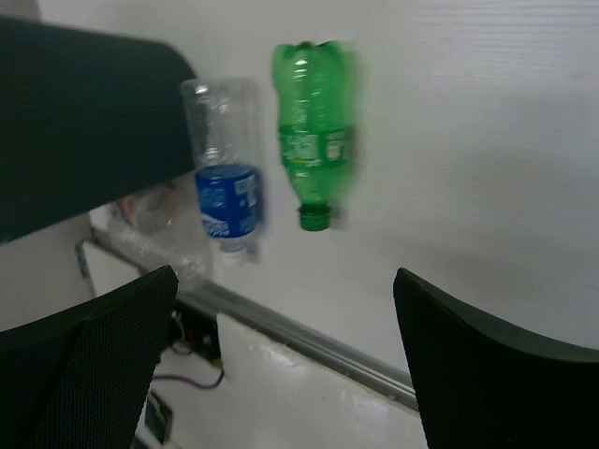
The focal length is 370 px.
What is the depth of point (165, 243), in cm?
49.4
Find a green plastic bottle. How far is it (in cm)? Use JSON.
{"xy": [311, 72], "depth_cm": 28.6}
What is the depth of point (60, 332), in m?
0.079
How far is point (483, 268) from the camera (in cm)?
30.0
